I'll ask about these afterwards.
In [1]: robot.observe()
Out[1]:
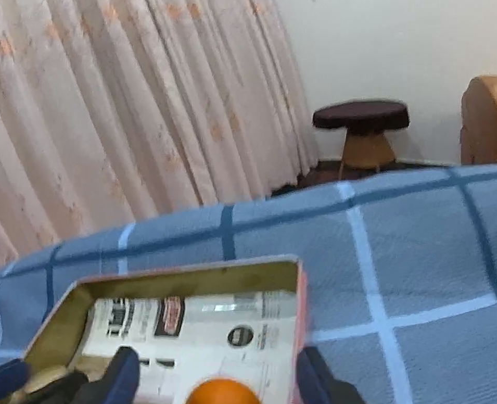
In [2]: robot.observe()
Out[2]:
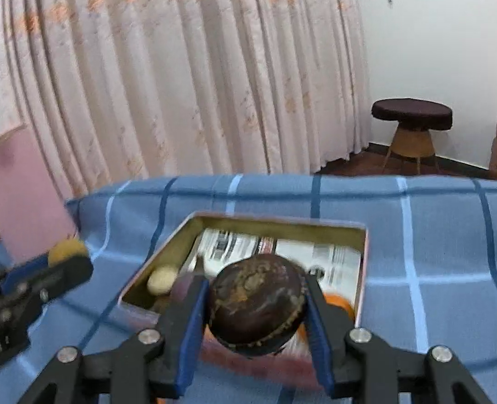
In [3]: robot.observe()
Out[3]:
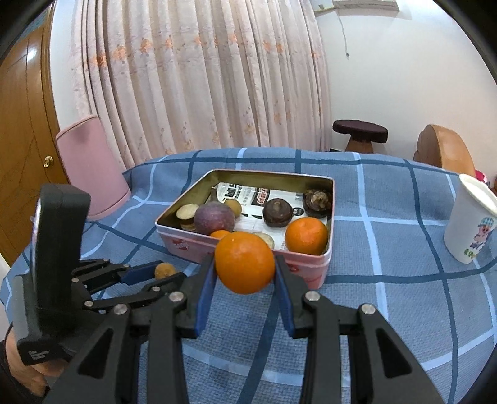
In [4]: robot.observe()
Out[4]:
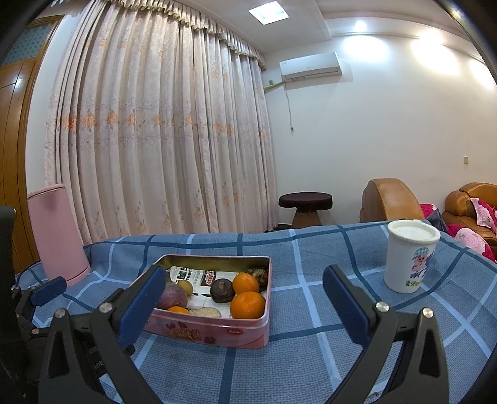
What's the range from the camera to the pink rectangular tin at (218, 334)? approx. 17.8 cm
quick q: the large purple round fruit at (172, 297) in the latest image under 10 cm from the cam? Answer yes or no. no
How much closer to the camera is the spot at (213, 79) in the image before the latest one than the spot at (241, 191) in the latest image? 100.9 cm
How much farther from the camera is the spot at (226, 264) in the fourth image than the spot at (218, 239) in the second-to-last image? 14.7 cm
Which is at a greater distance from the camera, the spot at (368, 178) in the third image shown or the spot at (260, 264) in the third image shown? the spot at (368, 178) in the third image shown
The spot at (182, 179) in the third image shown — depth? approx. 37.2 cm
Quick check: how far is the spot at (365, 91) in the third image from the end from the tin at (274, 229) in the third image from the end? approx. 234.9 cm
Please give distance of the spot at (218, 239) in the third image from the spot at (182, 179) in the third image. approx. 23.6 cm
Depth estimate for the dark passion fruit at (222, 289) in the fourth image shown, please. approx. 26.5 cm
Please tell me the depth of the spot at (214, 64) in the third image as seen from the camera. approx. 98.3 cm
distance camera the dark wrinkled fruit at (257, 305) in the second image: approx. 9.5 cm
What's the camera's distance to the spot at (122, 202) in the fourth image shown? approx. 96.8 cm
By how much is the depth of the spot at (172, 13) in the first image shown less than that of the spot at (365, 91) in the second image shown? 77.3 cm
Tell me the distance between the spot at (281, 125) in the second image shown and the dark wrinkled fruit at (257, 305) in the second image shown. approx. 161.9 cm
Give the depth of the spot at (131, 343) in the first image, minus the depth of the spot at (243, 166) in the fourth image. -186.0 cm
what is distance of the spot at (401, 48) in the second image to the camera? approx. 184.0 cm
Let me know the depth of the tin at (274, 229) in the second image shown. approx. 30.5 cm
